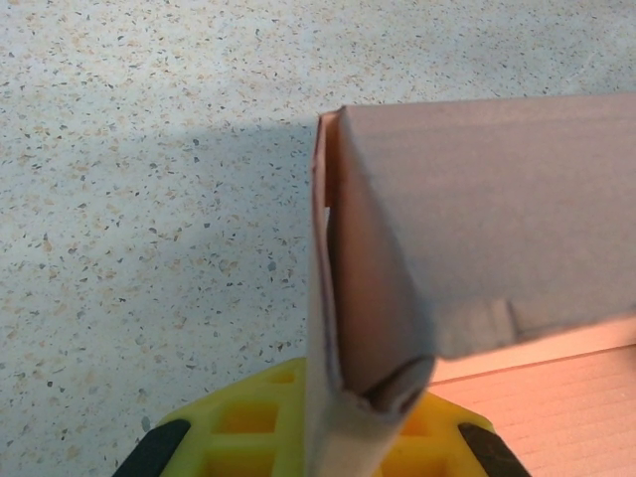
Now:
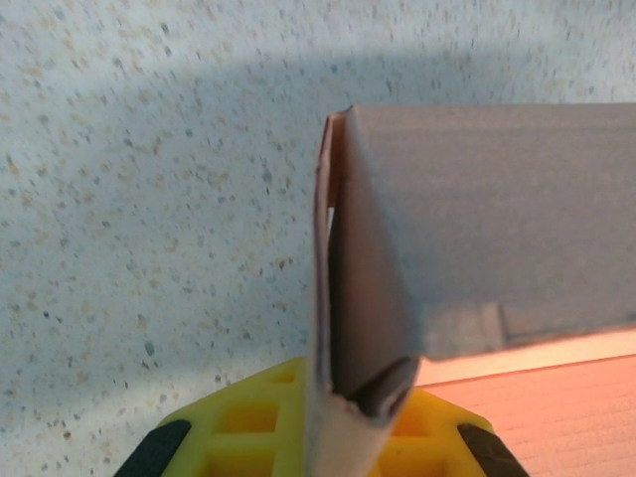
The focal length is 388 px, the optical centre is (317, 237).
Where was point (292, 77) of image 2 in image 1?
[298, 186]
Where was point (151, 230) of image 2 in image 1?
[163, 307]
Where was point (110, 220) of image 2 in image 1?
[127, 296]
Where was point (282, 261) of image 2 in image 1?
[281, 344]
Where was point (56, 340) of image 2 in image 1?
[54, 411]
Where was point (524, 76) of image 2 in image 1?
hidden
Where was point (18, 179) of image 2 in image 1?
[50, 255]
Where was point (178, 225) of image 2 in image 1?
[188, 304]
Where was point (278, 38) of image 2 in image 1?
[288, 155]
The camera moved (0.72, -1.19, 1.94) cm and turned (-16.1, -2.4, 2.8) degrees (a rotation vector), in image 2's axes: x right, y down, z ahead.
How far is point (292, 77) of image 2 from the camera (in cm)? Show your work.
Same point in image 1: (298, 186)
Lens distortion: small
Corrected for the turn = (298, 186) rotated by (16.1, 2.4, -2.8) degrees = (308, 68)
Shift in x = 308 - 292 = 16 px
Pixels from centre = 308 - 317 = -9 px
Depth = (focal length * move right - pixels from centre * move ahead) / shift = (388 * 0.72 - (-9) * 1.94) / 16 = (279.36 - (-17.46)) / 16 = 296.82 / 16 = 18.6 cm
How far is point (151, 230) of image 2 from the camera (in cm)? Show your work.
Same point in image 1: (163, 307)
Lens distortion: small
Corrected for the turn = (163, 307) rotated by (16.1, 2.4, -2.8) degrees = (184, 204)
Shift in x = 184 - 151 = 33 px
Pixels from centre = 184 - 317 = -133 px
Depth = (focal length * move right - pixels from centre * move ahead) / shift = (388 * 0.72 - (-133) * 1.94) / 33 = (279.36 - (-258.02)) / 33 = 537.38 / 33 = 16.3 cm
